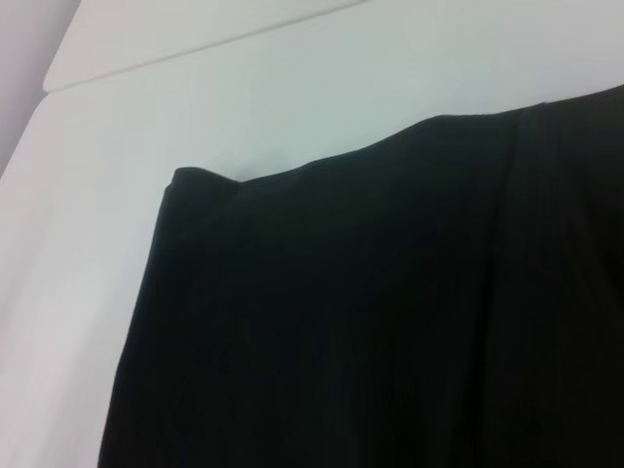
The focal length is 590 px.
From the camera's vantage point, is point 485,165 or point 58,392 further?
point 58,392

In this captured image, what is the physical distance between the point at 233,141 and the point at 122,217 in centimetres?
11.9

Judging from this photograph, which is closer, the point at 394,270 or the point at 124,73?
the point at 394,270

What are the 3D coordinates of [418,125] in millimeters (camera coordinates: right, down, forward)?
(51, -56, 300)

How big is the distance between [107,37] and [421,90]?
45.4 cm

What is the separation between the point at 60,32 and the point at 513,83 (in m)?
0.687

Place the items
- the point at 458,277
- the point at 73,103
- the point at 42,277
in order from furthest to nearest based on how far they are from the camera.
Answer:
the point at 73,103 → the point at 42,277 → the point at 458,277

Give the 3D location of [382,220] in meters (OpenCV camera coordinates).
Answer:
(0.032, -0.007, 0.286)

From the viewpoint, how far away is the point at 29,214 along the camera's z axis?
58.4 cm

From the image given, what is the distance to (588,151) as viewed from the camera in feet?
0.781

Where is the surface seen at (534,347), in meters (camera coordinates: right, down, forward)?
(0.080, 0.041, 0.220)

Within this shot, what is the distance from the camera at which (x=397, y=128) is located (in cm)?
31.9

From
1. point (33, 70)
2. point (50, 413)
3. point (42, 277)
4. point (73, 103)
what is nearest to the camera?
point (50, 413)

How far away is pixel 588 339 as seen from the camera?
21.0 centimetres

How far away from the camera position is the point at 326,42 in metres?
0.392

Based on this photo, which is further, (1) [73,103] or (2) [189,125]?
(1) [73,103]

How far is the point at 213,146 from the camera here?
16.72 inches

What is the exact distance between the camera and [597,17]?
0.271 metres

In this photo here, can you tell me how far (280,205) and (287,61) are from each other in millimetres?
132

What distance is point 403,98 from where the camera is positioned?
1.069 feet

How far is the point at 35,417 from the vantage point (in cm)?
42.2

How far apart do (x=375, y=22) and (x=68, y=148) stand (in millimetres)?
364

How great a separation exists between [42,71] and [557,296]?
2.439ft
